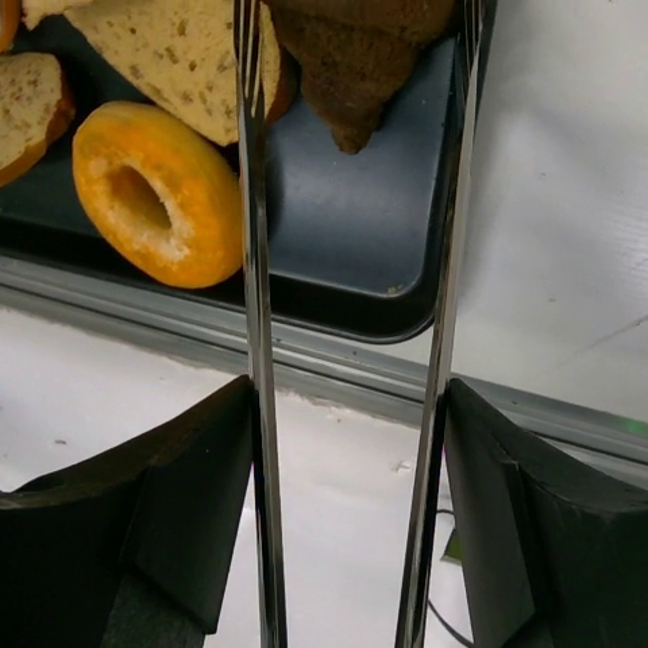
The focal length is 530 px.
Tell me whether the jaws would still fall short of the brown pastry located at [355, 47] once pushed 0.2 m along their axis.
No.
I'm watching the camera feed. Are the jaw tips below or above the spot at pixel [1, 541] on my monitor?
Above.
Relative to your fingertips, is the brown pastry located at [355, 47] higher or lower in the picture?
Higher.
